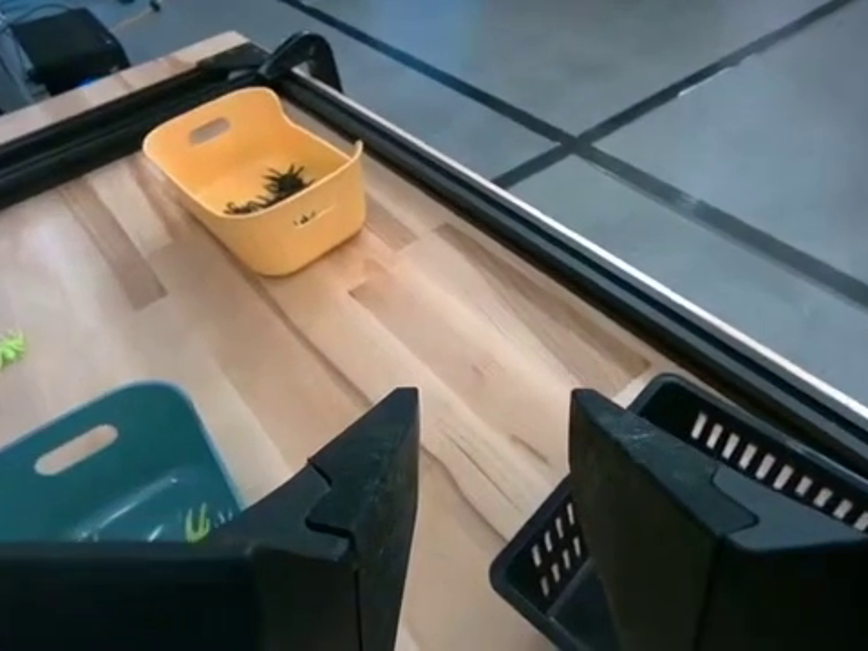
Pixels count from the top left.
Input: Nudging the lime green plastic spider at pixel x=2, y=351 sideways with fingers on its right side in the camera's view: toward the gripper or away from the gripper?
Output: away from the gripper
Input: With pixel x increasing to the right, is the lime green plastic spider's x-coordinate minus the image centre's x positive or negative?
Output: negative
